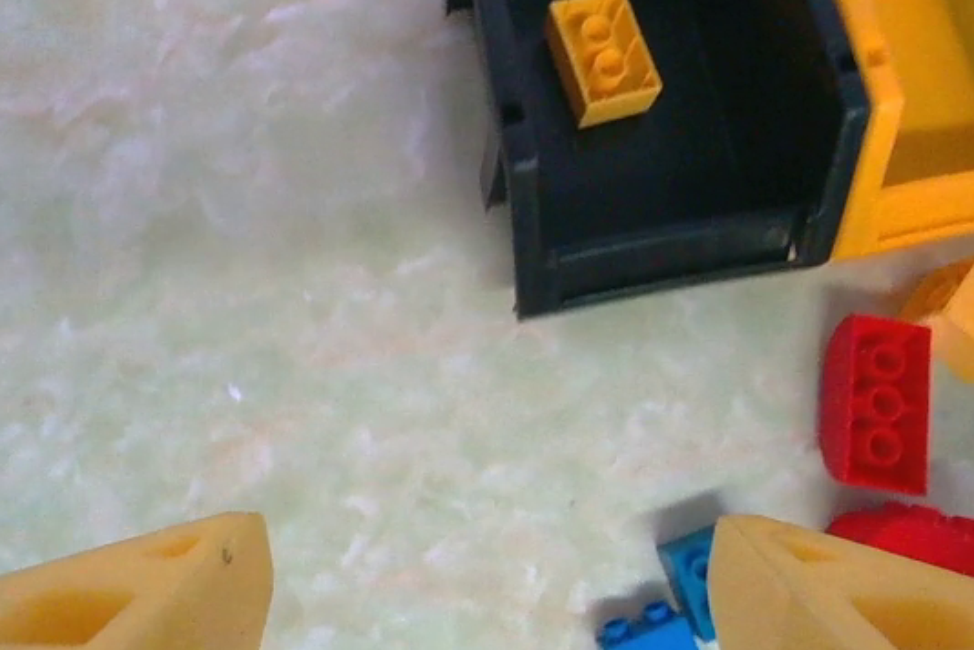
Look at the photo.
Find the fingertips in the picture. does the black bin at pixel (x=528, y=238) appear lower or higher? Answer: Higher
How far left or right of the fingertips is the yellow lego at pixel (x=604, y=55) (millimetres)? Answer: 44 mm right
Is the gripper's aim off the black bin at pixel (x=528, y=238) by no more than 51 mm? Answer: Yes
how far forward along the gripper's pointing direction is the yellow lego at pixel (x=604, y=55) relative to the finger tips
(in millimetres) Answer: 227 mm
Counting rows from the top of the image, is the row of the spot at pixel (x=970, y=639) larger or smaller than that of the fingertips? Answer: Larger
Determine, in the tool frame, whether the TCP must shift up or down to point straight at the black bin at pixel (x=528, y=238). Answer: Down
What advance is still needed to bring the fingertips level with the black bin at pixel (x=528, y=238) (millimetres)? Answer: 143 mm
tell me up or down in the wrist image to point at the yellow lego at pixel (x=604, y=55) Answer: Up
